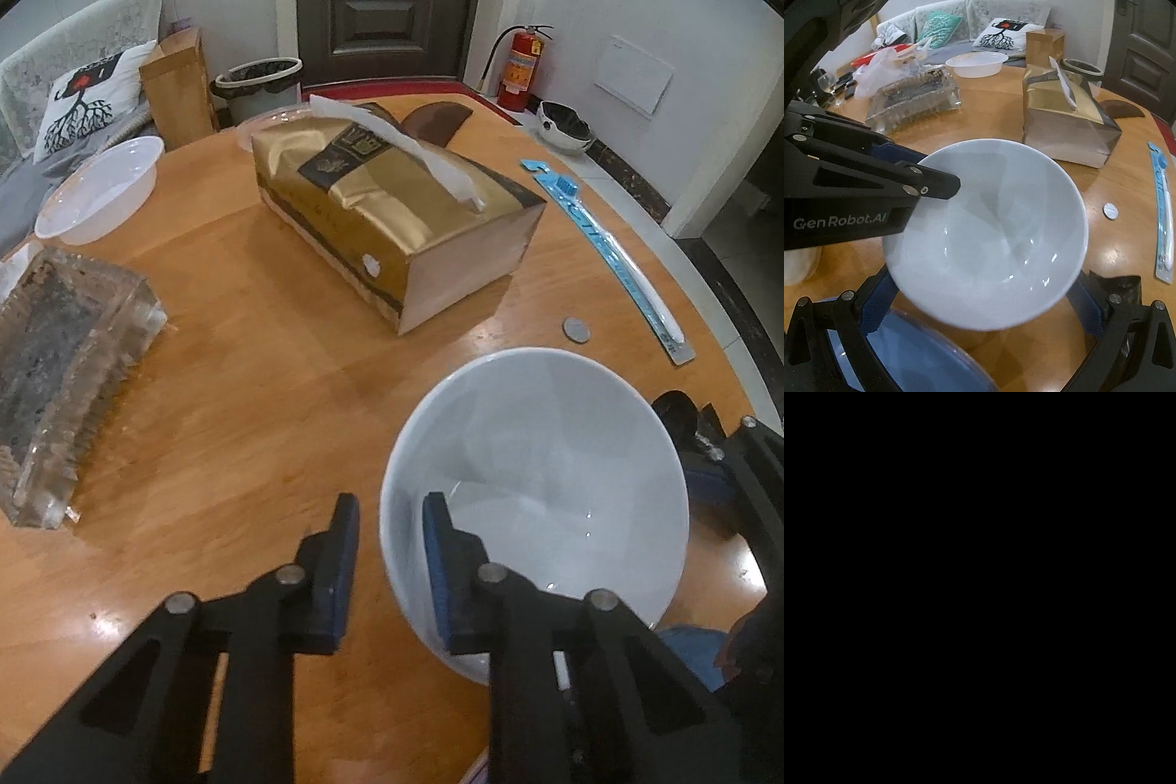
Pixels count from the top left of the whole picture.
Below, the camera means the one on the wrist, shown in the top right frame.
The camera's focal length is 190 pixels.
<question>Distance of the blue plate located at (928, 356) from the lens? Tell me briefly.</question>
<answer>9cm, roughly.</answer>
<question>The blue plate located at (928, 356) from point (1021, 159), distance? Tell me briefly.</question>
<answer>About 16cm, straight-line.</answer>
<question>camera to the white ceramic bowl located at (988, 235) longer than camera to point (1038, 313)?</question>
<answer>yes</answer>
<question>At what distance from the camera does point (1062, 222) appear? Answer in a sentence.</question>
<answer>It's 11cm away.</answer>
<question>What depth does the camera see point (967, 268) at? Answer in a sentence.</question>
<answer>That's 13cm.</answer>
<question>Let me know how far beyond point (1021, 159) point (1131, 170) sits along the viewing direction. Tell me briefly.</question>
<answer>About 5cm.</answer>
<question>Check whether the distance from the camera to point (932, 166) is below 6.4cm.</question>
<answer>no</answer>
